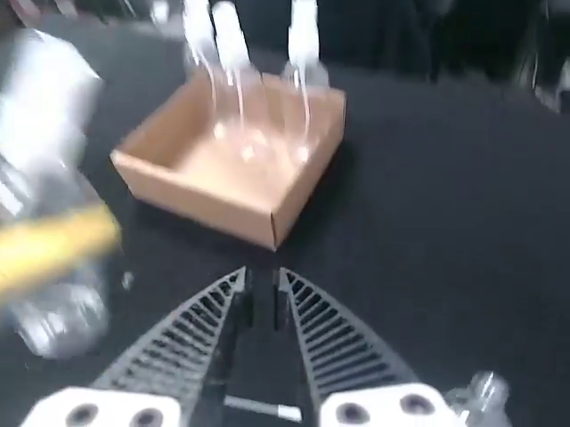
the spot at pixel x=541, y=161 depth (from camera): 34.1 cm
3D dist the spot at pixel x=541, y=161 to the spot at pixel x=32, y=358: 42.5 cm
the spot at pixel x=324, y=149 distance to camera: 34.2 cm
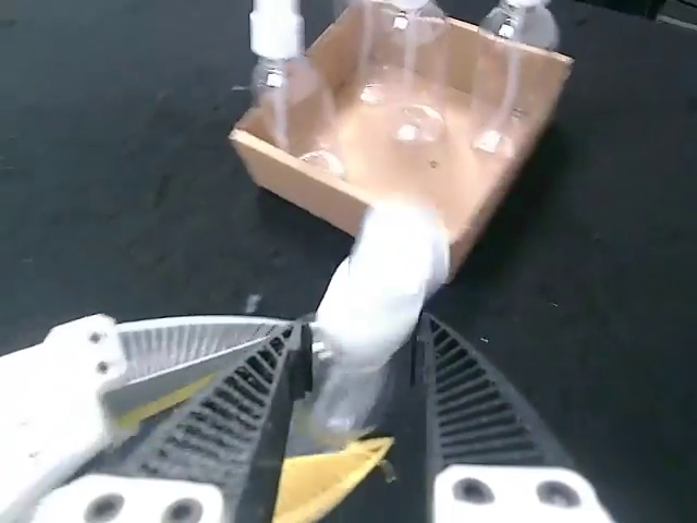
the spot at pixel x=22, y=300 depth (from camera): 32.5 cm
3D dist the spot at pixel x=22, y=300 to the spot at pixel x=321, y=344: 28.3 cm
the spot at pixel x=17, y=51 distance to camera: 43.5 cm
